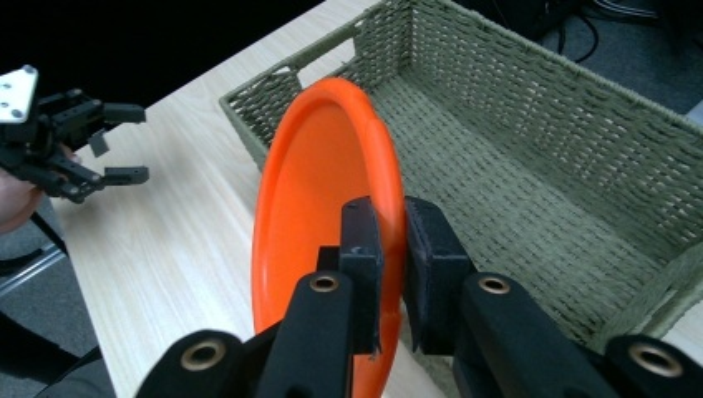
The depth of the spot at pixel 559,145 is 0.38 meters.
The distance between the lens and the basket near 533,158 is 0.41 meters.
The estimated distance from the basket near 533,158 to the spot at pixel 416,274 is 0.38 meters.
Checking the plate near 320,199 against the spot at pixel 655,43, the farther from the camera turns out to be the spot at pixel 655,43.
